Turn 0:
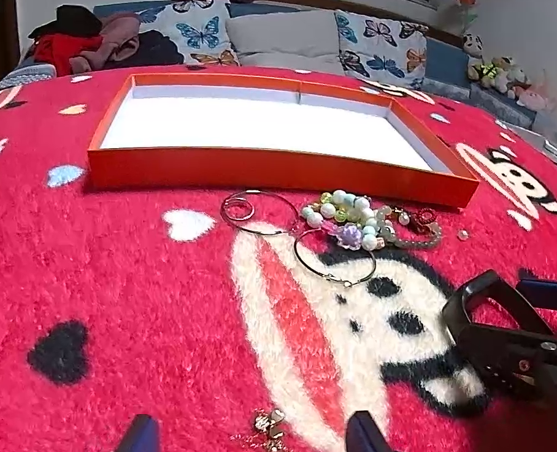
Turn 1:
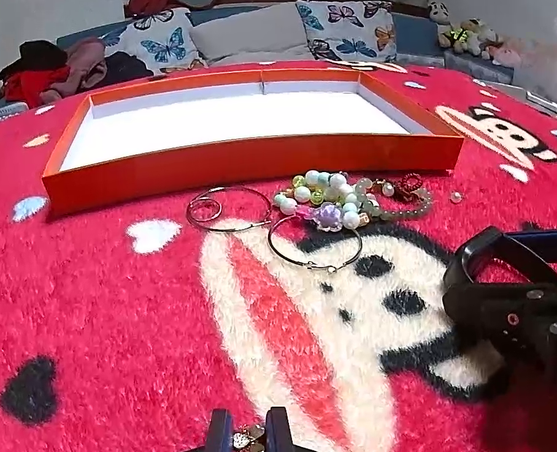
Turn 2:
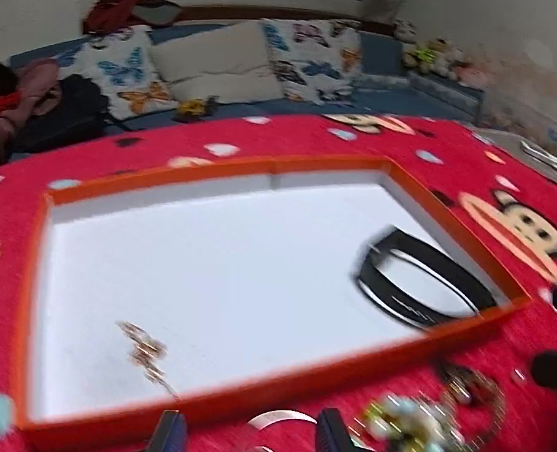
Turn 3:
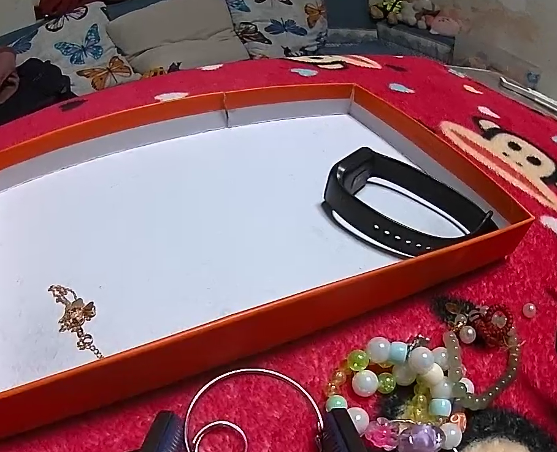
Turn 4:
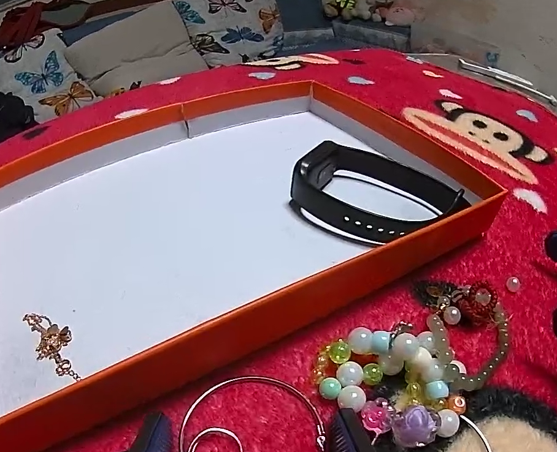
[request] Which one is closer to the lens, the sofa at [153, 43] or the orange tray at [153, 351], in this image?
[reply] The orange tray.
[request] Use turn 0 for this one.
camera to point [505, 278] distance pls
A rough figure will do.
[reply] 24 centimetres.
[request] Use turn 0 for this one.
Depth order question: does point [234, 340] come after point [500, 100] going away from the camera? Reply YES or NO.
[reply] NO.
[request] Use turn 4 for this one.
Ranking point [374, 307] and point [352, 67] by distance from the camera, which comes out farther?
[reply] Point [352, 67].
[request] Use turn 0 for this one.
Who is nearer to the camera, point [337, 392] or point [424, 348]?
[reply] Point [337, 392].
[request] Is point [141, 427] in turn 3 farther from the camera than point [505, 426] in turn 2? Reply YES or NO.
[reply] NO.
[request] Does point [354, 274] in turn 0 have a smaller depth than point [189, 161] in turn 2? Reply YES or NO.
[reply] YES.
